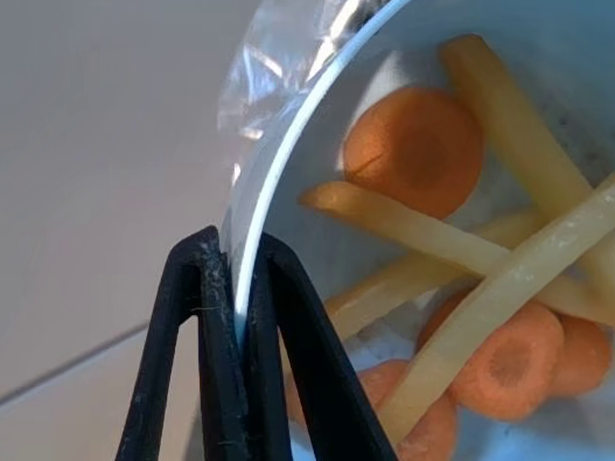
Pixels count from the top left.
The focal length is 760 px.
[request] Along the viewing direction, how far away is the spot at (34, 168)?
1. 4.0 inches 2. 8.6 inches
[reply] 2.
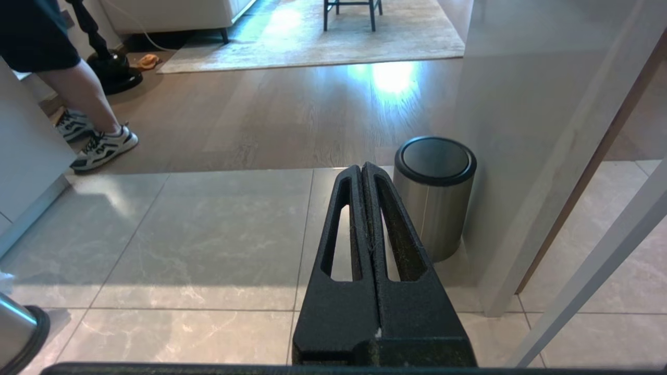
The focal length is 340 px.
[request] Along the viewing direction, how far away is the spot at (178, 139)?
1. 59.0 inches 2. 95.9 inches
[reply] 1.
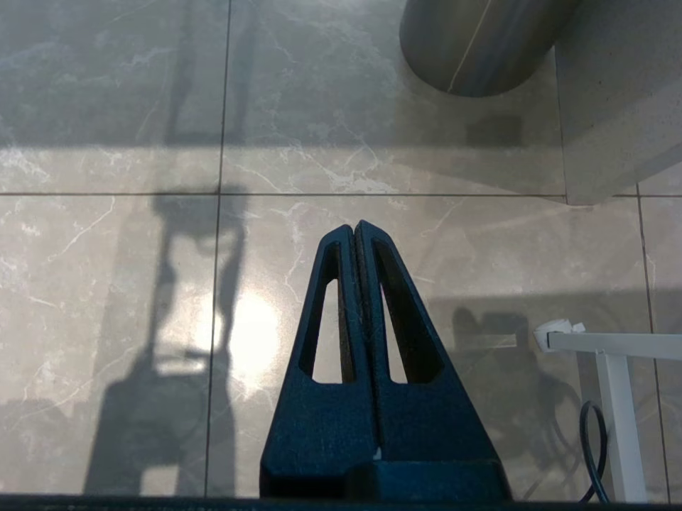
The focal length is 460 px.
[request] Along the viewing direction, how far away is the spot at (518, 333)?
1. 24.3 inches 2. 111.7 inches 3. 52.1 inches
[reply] 1.
